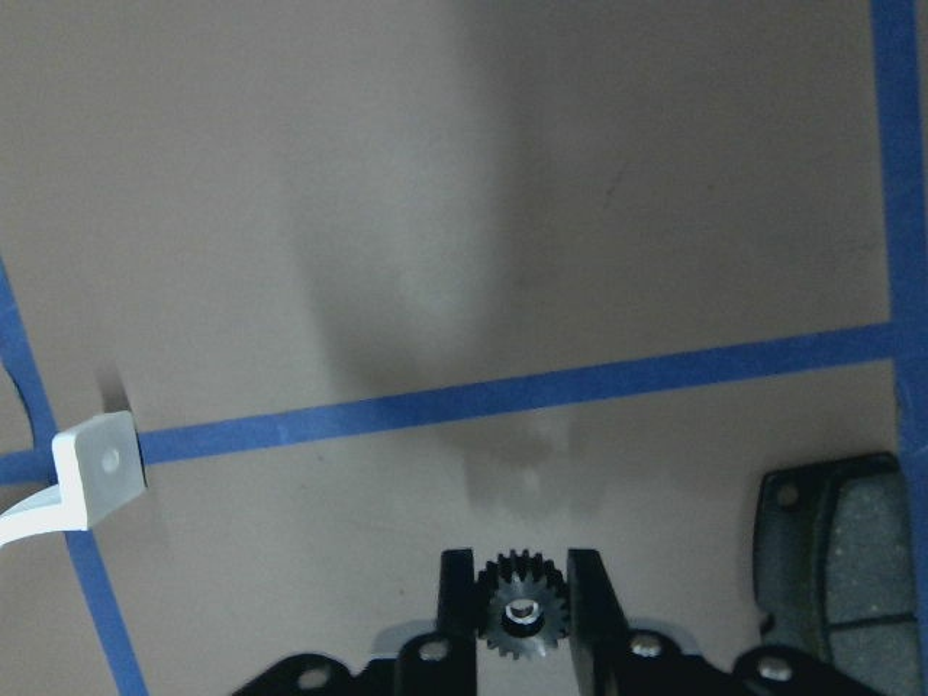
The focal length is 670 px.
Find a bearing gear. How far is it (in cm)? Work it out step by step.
Position in the image: (524, 590)
Edge pixels: (521, 554), (525, 655)
Span in the image = √((525 − 521)² + (655 − 554)²) = 101 px
Actual span ≈ 2.2 cm
Distance from the camera = focal length × actual span ÷ span in the image = 670 × 2.2 ÷ 101 = 14.6 cm
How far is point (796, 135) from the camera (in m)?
0.16
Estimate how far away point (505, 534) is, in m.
0.20
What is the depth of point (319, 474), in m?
0.19
